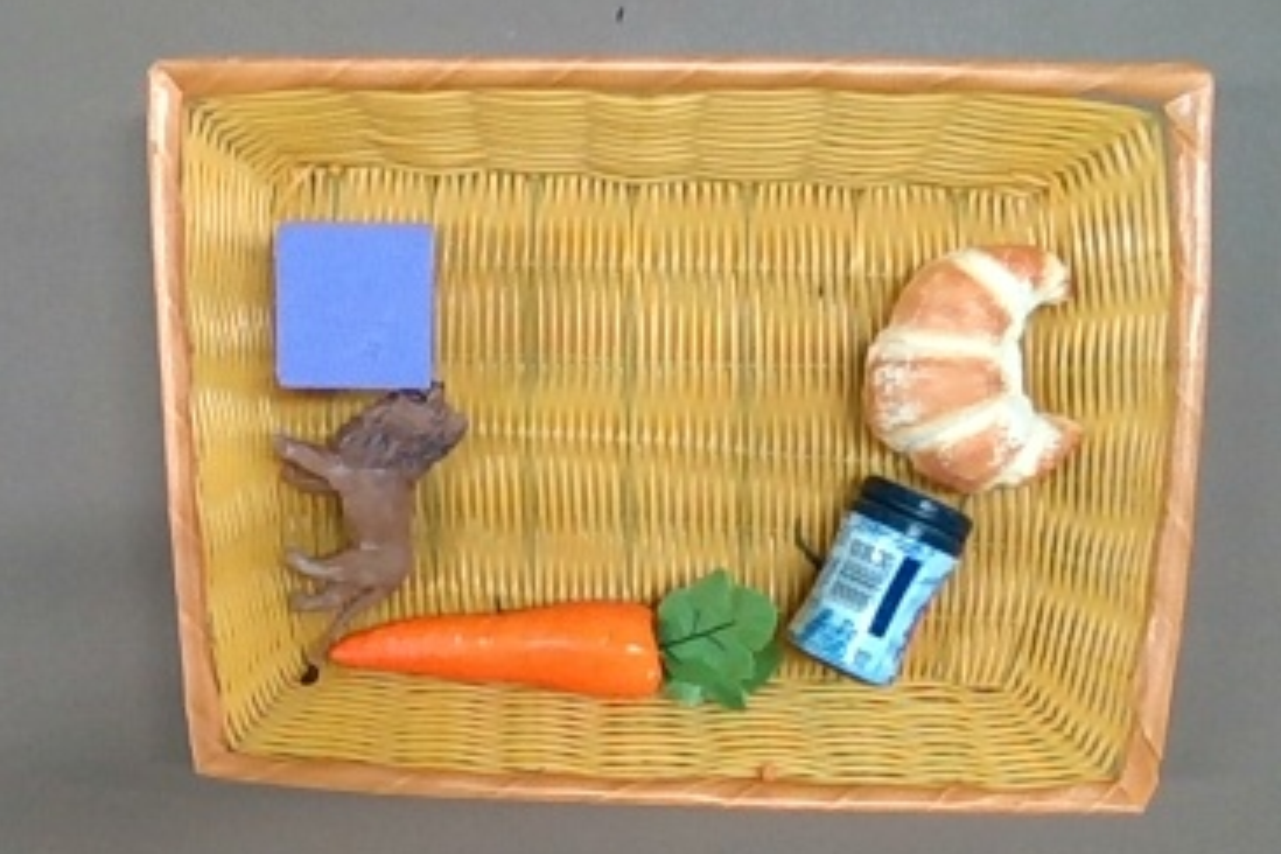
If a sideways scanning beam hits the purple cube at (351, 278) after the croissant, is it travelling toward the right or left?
left
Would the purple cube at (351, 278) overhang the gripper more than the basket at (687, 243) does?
no
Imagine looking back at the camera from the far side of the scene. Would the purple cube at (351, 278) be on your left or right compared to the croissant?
right
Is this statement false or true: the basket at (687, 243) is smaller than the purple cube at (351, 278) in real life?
false
